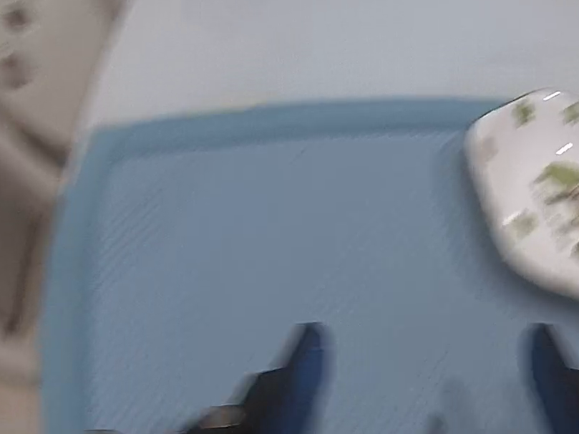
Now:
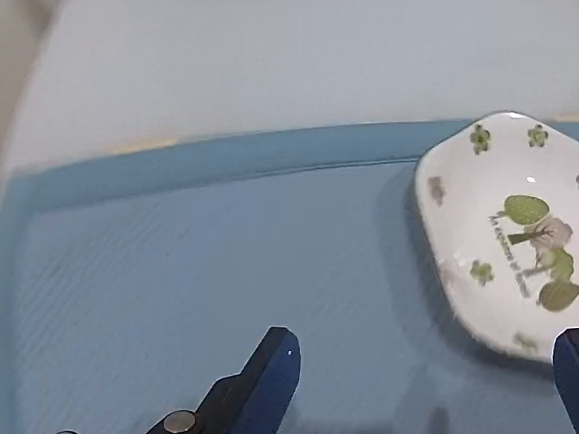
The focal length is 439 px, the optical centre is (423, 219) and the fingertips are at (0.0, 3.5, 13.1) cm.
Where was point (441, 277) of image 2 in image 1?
[490, 226]
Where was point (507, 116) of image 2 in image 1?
[550, 93]
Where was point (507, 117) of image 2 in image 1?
[549, 94]
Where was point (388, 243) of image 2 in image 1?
[442, 195]
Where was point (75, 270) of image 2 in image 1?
[154, 212]
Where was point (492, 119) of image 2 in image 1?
[535, 95]
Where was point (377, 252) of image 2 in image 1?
[433, 203]
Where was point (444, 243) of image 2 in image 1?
[493, 197]
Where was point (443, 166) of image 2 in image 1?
[492, 132]
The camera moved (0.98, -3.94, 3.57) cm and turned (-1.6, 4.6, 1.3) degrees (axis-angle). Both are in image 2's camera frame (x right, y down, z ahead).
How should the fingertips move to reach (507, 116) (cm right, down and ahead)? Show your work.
Same point in image 1: (550, 93)
Lens distortion: too large to triangulate
Depth by eye ≈ 32.0 cm
Right of the camera ≈ 6.4 cm
Down from the camera ≈ -7.7 cm
Offset = (right, down, depth) − fingertips = (6.4, -7.7, 32.0) − (0.0, 3.5, 13.1) = (6.4, -11.2, 18.9) cm
If I closed now, would that point be between the fingertips? no
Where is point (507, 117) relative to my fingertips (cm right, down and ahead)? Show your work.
Same point in image 1: (549, 94)
Lens distortion: too large to triangulate
Depth by eye ≈ 32.0 cm
Right of the camera ≈ 6.3 cm
Down from the camera ≈ -7.6 cm
Offset = (right, down, depth) − fingertips = (6.3, -7.6, 32.0) − (0.0, 3.5, 13.1) = (6.3, -11.1, 18.9) cm
If I closed now, would that point be between the fingertips? no
